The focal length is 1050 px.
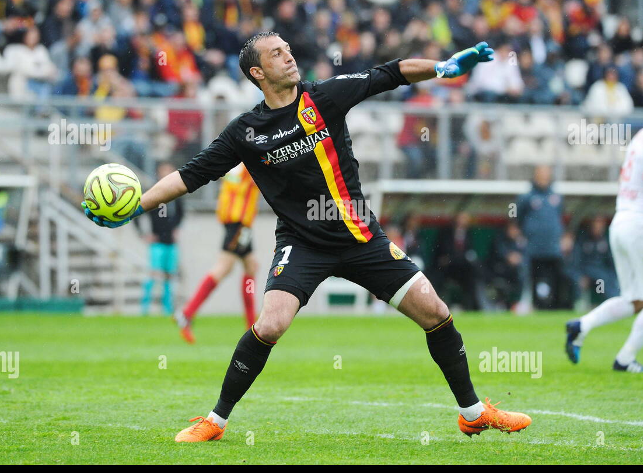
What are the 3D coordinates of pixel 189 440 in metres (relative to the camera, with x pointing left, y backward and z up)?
(0.76, -6.06, -1.18)

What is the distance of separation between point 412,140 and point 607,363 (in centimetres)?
978

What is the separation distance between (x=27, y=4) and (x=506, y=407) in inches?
600

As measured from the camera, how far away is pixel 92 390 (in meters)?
8.56

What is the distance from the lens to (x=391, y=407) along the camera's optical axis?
760cm

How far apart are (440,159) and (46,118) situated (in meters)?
7.33

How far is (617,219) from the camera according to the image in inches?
395

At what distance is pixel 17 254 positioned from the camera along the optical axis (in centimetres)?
1871

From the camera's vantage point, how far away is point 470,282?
20532 millimetres

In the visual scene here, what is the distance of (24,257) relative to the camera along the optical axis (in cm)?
1920

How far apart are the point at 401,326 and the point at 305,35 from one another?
724cm

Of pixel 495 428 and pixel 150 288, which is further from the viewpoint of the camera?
pixel 150 288

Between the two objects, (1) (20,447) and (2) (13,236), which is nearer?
(1) (20,447)

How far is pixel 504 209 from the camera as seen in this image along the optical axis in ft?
69.4

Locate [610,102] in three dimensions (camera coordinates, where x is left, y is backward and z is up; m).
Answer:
(-6.00, -21.74, 2.79)

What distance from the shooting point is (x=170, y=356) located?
37.3 ft

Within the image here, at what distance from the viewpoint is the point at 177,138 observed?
1900 cm

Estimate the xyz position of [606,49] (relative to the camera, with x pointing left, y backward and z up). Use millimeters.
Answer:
(-6122, -22442, 4017)

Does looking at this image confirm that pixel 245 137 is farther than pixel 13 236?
No

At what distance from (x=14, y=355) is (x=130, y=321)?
574 centimetres

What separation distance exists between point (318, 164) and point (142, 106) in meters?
13.0
